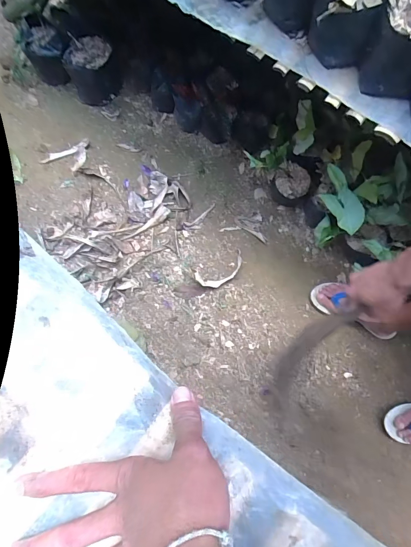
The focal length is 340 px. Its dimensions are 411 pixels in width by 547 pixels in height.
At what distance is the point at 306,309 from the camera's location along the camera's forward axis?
3.417 ft

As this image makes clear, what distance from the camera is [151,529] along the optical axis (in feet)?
0.615

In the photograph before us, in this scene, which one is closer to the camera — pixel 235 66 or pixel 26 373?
pixel 26 373

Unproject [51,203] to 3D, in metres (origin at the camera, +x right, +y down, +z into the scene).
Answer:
(-0.516, -0.237, 1.155)

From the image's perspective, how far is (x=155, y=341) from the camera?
0.990 meters

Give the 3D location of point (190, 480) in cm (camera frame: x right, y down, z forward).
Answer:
(-0.9, 12.2, 20.2)

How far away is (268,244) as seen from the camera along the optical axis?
111.0cm

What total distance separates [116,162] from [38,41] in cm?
49.6

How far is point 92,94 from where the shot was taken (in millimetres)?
1235

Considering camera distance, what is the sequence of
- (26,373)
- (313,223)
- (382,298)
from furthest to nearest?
(313,223) > (382,298) > (26,373)

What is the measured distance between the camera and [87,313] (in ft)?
0.968

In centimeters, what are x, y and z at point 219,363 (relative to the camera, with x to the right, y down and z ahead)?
(4.0, 26.0, 99.2)

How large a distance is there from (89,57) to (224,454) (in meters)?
1.318

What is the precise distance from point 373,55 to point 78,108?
106.1 cm

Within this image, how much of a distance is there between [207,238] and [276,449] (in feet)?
2.111

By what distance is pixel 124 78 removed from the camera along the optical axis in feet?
4.026

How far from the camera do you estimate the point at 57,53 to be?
45.78 inches

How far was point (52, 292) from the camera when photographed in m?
0.298

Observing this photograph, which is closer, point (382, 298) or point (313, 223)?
point (382, 298)

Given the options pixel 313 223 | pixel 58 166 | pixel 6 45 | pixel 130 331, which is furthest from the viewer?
pixel 6 45

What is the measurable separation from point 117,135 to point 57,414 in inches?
44.92

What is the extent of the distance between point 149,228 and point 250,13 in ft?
2.099

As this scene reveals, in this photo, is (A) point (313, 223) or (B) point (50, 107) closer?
(A) point (313, 223)
